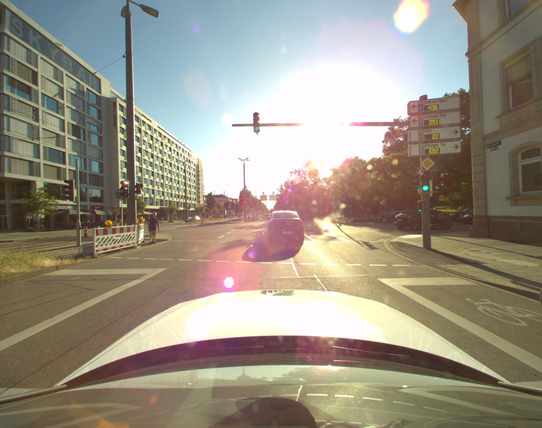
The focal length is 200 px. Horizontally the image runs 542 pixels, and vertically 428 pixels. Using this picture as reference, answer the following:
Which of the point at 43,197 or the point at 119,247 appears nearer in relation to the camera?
the point at 119,247

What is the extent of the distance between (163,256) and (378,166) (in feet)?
121

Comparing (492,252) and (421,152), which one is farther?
(421,152)

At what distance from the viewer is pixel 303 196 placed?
51.2 m

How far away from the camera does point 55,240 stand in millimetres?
13937

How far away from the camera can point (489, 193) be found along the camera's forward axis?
31.6 feet

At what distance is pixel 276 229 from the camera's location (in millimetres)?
9961

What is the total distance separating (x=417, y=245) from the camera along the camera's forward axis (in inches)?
355

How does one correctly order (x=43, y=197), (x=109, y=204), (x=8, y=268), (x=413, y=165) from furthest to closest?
(x=109, y=204) → (x=413, y=165) → (x=43, y=197) → (x=8, y=268)

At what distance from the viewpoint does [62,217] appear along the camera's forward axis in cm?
4153

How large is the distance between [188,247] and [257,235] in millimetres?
6008

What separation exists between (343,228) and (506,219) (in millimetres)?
10641

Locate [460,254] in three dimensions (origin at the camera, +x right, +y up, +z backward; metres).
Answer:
(6.33, -1.40, -6.92)

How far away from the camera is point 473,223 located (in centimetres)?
1027

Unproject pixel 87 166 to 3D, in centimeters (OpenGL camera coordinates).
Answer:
(-4045, 996, -4375)

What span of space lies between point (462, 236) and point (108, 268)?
15.3m

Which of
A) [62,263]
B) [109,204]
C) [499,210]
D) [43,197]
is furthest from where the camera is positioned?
[109,204]

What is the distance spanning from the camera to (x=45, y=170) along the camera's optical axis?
35952 mm

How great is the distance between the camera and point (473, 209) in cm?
1025

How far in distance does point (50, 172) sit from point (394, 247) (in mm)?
54284

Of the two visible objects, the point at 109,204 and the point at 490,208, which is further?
the point at 109,204

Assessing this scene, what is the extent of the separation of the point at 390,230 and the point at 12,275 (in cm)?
1902

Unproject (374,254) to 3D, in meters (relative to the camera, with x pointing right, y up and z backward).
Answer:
(3.69, -1.53, -7.51)
